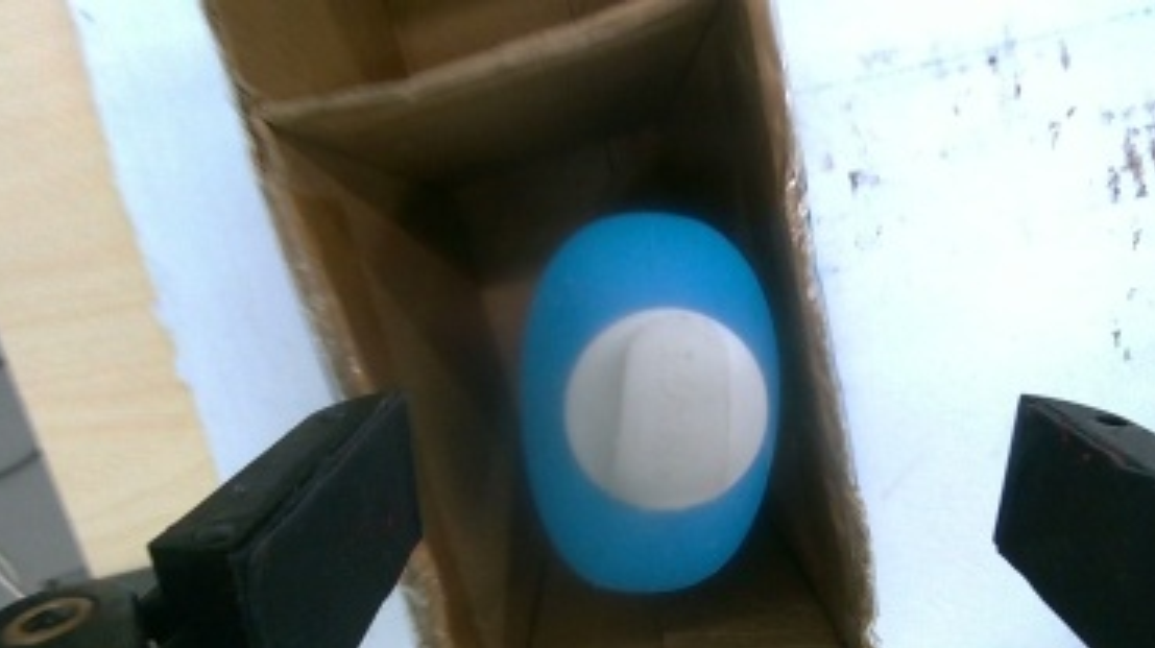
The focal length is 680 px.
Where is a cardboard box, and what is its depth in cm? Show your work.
Location: (442, 86)
Edge pixels: (344, 385), (815, 298)
Span in the image = √((815 - 344)² + (385 - 298)²) = 479 px
Real span ≈ 9.9 cm
Distance from the camera = focal length × real span / span in the image = 680 × 9.9 / 479 = 14.1 cm
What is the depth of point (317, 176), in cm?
14.5
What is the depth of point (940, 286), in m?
0.310
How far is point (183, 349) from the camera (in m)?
0.303
